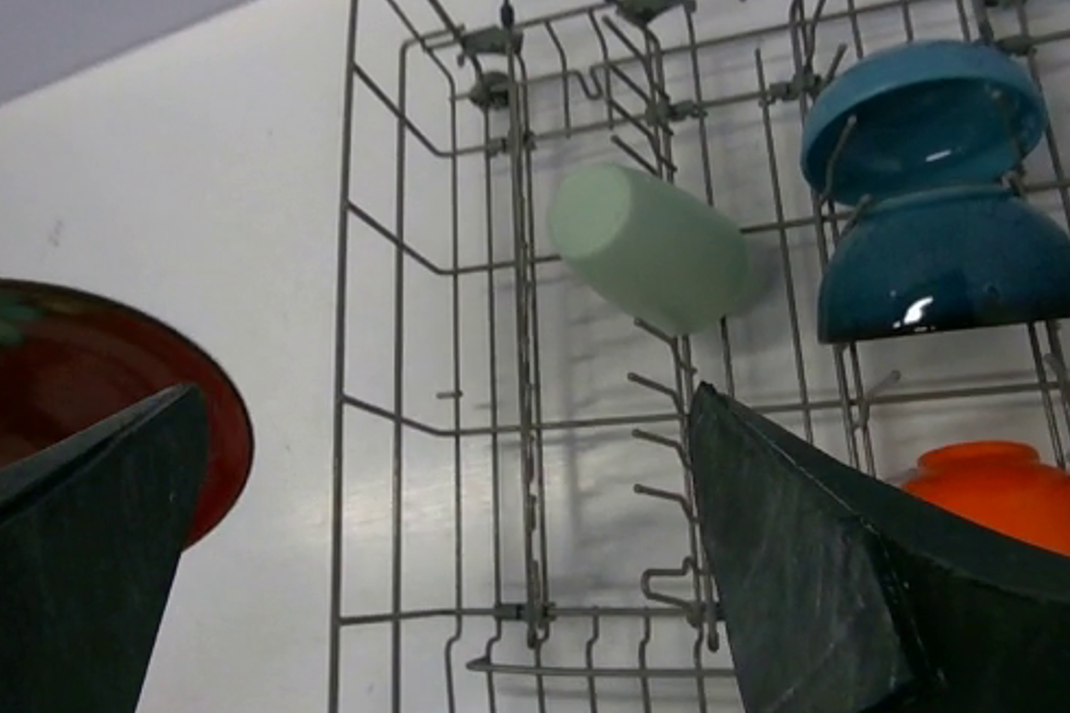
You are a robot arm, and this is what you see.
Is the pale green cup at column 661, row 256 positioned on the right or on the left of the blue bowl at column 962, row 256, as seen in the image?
Left.
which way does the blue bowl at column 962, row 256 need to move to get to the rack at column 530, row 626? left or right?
Left.
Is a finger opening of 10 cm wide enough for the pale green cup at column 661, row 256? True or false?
True.
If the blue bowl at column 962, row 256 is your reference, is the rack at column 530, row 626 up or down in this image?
Down.
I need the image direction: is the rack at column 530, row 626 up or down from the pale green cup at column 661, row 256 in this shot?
Down.
